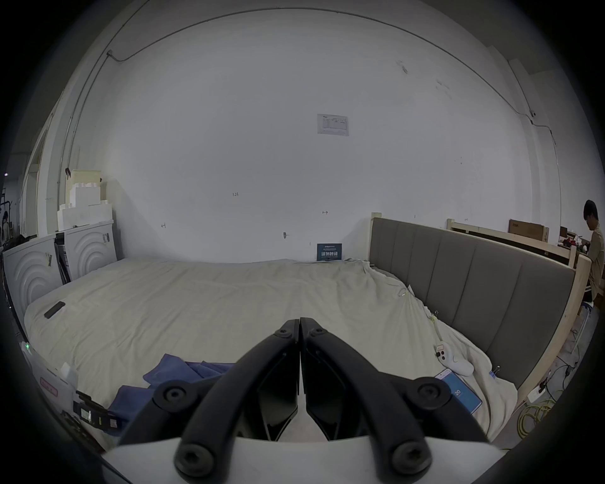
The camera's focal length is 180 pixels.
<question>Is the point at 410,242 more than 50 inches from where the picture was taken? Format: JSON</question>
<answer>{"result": false}</answer>
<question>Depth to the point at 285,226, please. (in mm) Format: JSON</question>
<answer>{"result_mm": 1198}</answer>
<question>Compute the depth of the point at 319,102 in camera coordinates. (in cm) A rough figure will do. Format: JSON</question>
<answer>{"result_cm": 103}</answer>
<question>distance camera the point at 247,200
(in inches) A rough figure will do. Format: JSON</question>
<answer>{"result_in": 45}</answer>
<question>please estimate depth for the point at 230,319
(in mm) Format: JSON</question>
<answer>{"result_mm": 533}</answer>
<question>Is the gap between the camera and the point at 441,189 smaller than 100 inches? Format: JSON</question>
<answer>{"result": true}</answer>
